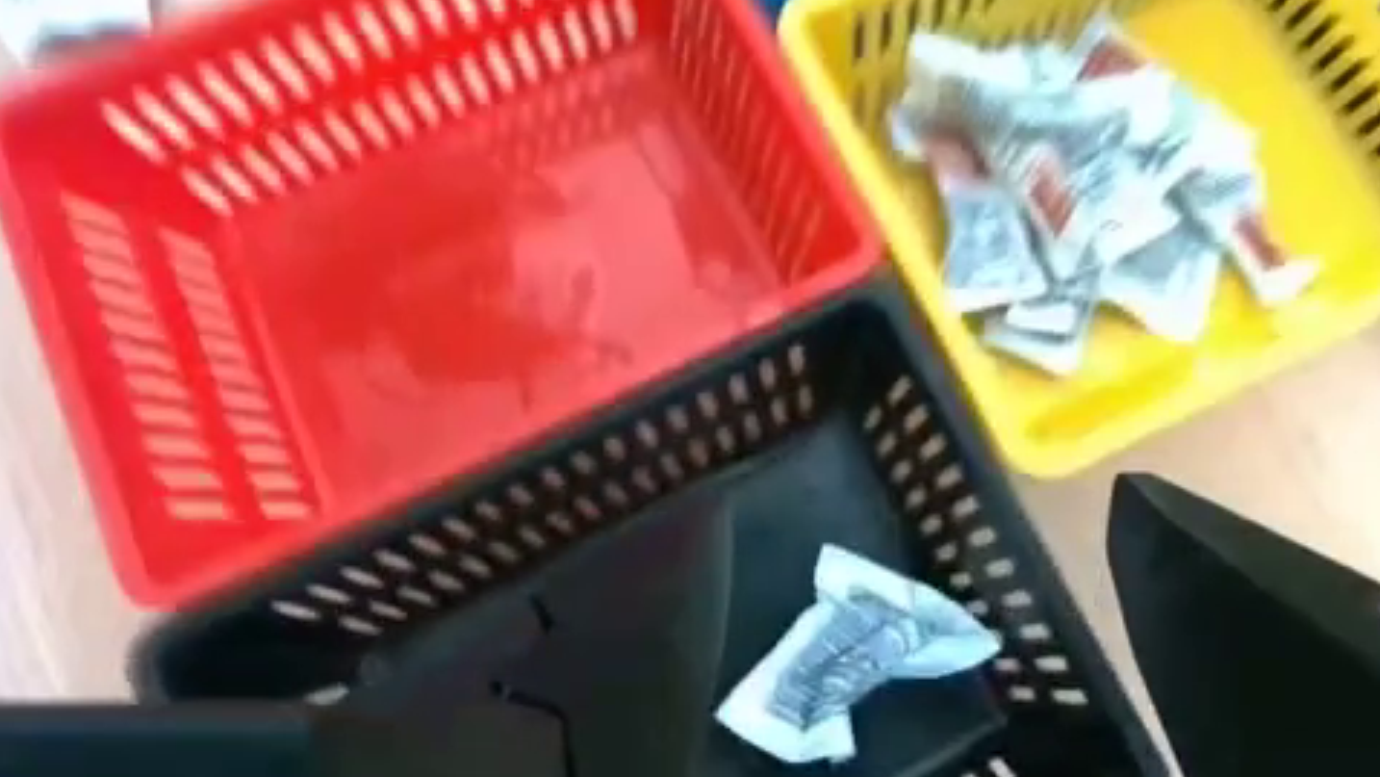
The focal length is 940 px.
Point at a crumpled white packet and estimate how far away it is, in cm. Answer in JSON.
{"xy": [838, 651], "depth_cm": 19.9}
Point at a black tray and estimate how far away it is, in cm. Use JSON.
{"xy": [968, 521], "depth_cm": 19.0}
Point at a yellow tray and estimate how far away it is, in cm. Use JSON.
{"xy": [1358, 197], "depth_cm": 24.6}
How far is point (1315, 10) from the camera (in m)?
0.25
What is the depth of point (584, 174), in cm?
24.4
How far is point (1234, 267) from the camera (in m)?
0.24
